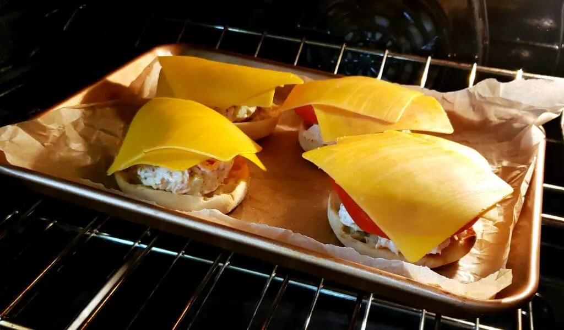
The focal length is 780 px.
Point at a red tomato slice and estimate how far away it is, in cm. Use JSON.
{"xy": [364, 216], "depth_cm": 44.3}
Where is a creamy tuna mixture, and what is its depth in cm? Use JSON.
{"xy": [375, 238], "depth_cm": 45.3}
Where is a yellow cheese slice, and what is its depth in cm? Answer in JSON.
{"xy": [412, 186], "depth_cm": 42.1}
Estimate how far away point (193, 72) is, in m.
0.54
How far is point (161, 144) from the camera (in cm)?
46.0
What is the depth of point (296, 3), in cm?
55.9
